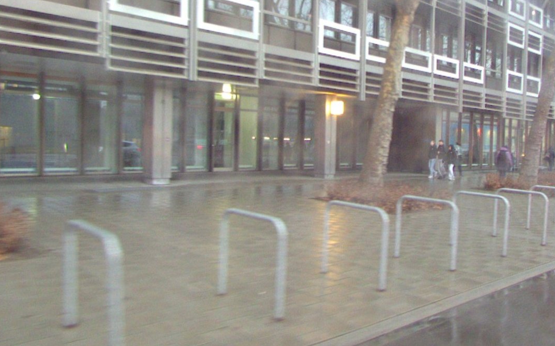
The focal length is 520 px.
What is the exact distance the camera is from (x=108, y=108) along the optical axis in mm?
17407

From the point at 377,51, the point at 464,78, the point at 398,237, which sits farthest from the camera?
the point at 464,78

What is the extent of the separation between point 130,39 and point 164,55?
1.11 metres

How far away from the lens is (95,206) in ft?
33.4

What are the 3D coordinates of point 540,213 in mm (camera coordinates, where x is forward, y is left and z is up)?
(12342, -6232, -907)

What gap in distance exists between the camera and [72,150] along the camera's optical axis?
19.5m

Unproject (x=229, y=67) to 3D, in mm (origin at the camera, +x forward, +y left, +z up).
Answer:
(16117, 1501, 3179)

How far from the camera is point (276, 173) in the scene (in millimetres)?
20300

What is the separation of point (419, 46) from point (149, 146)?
16.0 meters

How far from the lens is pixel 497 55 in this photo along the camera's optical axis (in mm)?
29081

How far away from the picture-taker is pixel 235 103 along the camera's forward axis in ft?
67.1

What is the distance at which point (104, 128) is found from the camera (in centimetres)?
1734

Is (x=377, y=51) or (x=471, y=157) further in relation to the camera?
(x=471, y=157)

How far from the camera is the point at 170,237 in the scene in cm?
762

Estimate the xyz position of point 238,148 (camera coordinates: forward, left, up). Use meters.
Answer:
(20.43, 1.54, 0.93)

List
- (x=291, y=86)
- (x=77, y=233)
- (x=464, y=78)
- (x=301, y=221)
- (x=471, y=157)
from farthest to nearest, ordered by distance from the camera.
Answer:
(x=471, y=157) → (x=464, y=78) → (x=291, y=86) → (x=301, y=221) → (x=77, y=233)

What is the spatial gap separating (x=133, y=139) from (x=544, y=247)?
16.9 meters

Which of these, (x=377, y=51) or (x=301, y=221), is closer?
(x=301, y=221)

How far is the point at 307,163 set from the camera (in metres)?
23.7

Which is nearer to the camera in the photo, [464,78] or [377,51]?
[377,51]

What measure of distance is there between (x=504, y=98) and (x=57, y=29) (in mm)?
22768

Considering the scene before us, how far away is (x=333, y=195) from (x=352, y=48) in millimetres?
8866

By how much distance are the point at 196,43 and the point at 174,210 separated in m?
6.72
